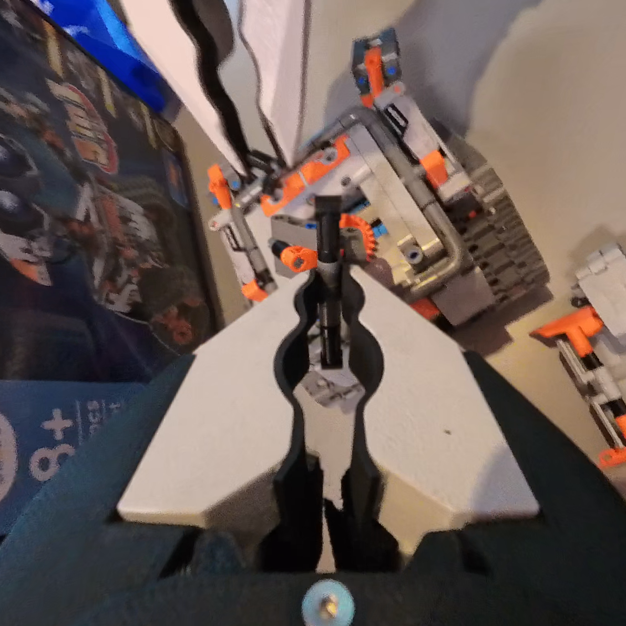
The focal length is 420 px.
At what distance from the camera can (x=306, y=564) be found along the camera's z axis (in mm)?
284

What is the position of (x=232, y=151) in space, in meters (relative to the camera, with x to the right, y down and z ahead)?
(-0.033, -0.066, 0.176)

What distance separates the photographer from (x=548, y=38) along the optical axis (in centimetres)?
27.7

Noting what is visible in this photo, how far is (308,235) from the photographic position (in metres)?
0.15

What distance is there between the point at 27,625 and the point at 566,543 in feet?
0.23

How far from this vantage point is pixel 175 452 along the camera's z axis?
73mm

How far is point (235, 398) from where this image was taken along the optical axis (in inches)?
3.29

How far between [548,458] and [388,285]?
0.12m

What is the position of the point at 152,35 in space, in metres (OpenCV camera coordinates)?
(-0.057, -0.100, 0.156)

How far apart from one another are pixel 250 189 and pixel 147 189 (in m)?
0.14

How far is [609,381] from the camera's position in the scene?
0.658ft

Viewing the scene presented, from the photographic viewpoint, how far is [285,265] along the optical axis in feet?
0.57

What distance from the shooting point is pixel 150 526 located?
6.3 cm

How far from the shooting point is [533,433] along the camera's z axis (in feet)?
0.24

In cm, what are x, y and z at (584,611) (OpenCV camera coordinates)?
(3.4, 3.7, 5.1)
